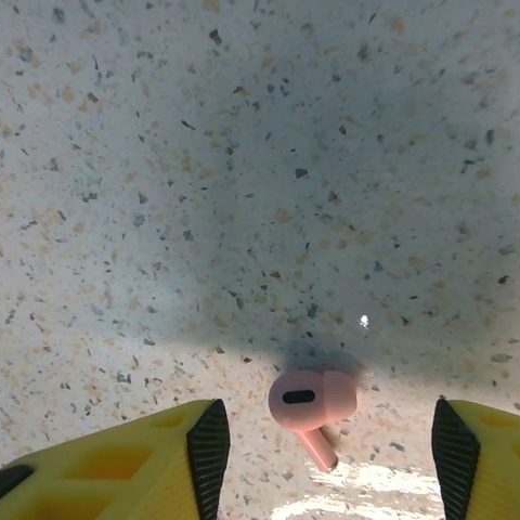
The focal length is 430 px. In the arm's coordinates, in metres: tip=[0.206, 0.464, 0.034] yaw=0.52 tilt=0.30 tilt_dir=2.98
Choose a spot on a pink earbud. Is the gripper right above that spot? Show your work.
Pink earbud: at (311, 403)
Going straight down, the gripper lands at: (341, 390)
Error right in the picture ≈ -0.007 m
Error up in the picture ≈ -0.003 m
Picture right, in the arm's axes = (cos(yaw), sin(yaw)) = (cos(0.52), sin(0.52)) = (0.868, 0.497)
Picture up, in the arm's axes = (-sin(yaw), cos(yaw)) = (-0.497, 0.868)
Move = error right · picture right + error up · picture up = -0.007 · (0.868, 0.497) + (-0.003) · (-0.497, 0.868) = (-0.005, -0.006) m
Goal = tip + move = (0.206, 0.464) + (-0.005, -0.006) = (0.201, 0.458) m
Distance to move = √((-0.005)² + (-0.006)²) = 0.008 m
Lined up (within 0.02 m)? 0.008 < 0.02, so yes
